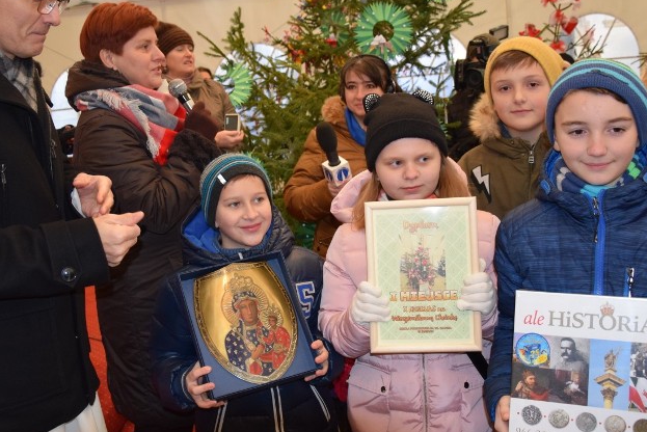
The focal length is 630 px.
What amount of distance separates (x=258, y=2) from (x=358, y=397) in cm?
1085

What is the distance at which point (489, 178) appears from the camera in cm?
249

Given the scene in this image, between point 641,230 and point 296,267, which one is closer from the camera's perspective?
point 641,230

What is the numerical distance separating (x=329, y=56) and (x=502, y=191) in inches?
73.1

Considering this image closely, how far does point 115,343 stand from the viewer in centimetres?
246

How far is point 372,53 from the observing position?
11.2ft

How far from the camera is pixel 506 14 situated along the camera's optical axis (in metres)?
11.8

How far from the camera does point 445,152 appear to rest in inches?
85.2

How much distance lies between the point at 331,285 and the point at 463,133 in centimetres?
199

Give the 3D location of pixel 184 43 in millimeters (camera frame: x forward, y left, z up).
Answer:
(4225, 948, 1177)

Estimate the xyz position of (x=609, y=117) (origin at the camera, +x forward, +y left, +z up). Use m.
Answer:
(1.65, -0.73, 0.25)

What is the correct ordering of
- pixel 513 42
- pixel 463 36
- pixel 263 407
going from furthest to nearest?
pixel 463 36, pixel 513 42, pixel 263 407

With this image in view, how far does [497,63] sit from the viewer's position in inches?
97.6

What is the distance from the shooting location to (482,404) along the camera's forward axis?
203 centimetres

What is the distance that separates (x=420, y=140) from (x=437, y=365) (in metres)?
0.72

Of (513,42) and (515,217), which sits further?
(513,42)

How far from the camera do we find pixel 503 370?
1741 millimetres

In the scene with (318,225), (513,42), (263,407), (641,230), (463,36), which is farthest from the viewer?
(463,36)

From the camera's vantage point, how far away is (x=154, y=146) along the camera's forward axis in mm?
2433

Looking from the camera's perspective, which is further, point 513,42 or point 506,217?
point 513,42

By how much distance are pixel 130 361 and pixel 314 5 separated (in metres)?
2.48

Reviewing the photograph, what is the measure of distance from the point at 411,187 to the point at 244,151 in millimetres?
2276

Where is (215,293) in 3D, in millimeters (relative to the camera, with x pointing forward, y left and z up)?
(1916, 330, -236)
